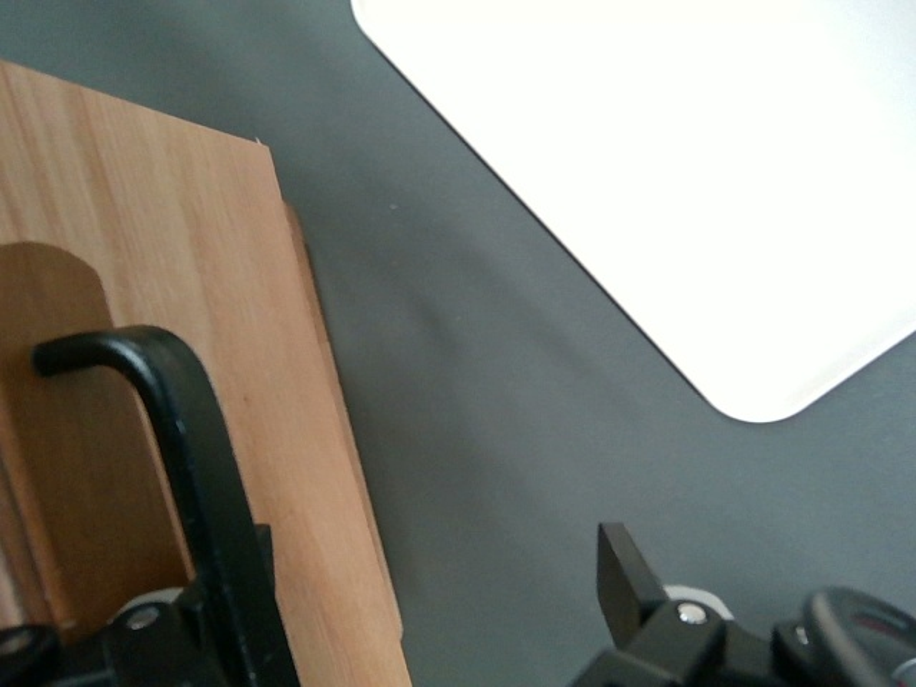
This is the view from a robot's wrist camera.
Sideways adjustment for the long black bar handle?
Left: 5.2 cm
Say the depth of the long black bar handle.
10.8 cm
In the image seen by the wrist camera, must the arm shift upward or downward to aim at the long black bar handle?
Up
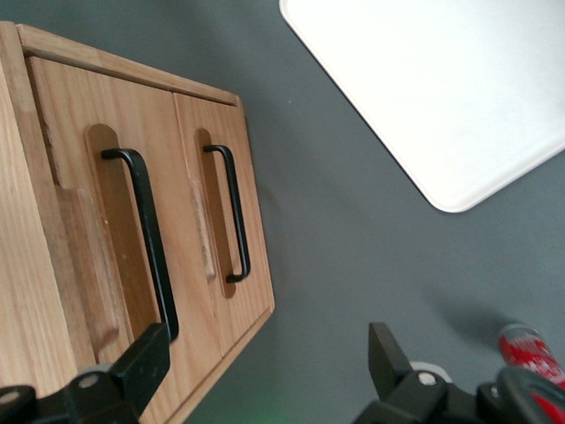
Sideways adjustment for the white tray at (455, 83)?
Right: 21.7 cm
Say the depth of the black handle at (213, 147).
39.8 cm
In the image seen by the wrist camera, must the arm shift upward or downward to aim at the white tray?
Up
